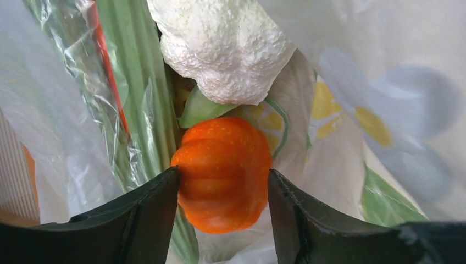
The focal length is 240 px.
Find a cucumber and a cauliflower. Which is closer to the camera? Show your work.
Cucumber: pixel (137, 82), depth ≈ 16.3 cm
Cauliflower: pixel (220, 49), depth ≈ 12.4 cm
Depths: 12.4 < 16.3
Closer: cauliflower
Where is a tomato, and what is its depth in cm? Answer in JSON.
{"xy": [223, 165], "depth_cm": 14.1}
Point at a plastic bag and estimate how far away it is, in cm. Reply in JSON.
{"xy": [49, 126], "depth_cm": 30.8}
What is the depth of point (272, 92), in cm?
19.0
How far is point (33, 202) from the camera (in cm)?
35.8
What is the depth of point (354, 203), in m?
0.188
